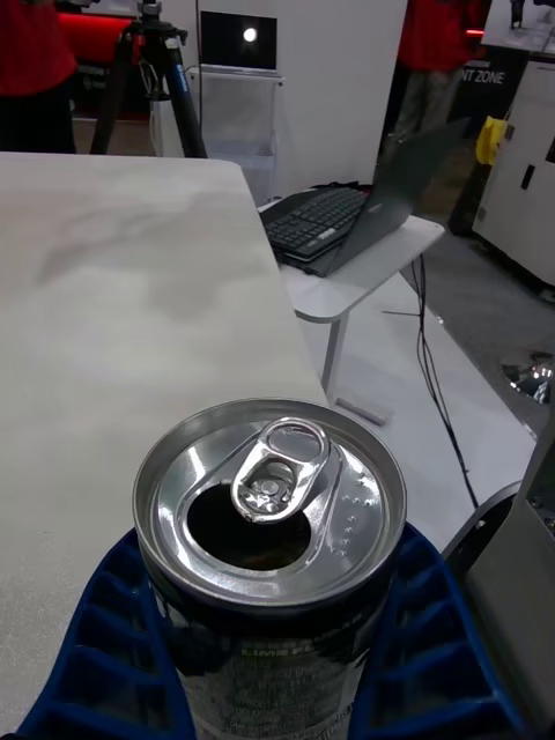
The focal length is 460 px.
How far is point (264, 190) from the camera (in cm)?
240.6
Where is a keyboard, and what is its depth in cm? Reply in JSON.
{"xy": [311, 229], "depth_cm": 89.0}
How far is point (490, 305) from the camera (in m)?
2.11
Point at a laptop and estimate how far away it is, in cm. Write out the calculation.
Location: (230, 42)
Opposite edges: (201, 42), (276, 45)
Span in pixels = sqrt((276 - 201)^2 + (45 - 42)^2) = 75 px
Physical span: about 35.0 cm
Depth = focal length * physical span / span in pixels = 460 * 35.0 / 75 = 214.7 cm
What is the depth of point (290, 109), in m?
2.30
